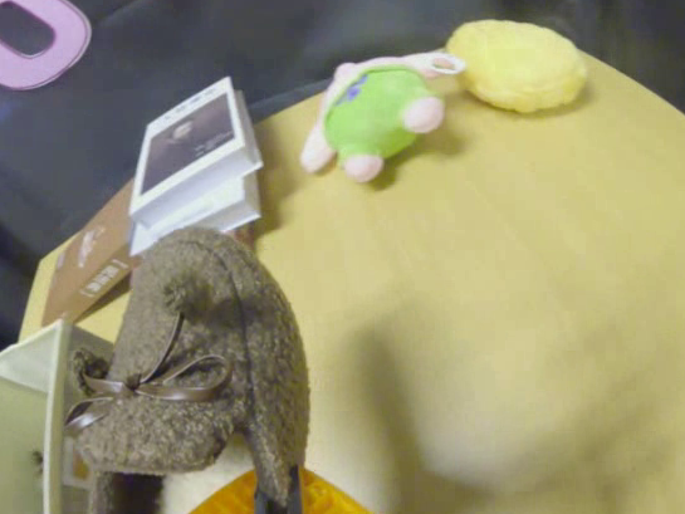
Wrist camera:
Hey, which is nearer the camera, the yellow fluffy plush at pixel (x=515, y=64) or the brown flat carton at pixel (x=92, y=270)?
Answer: The yellow fluffy plush
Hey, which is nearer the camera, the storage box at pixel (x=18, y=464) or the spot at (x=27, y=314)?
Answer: The storage box at pixel (x=18, y=464)
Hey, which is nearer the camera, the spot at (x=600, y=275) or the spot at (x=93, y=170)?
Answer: The spot at (x=600, y=275)
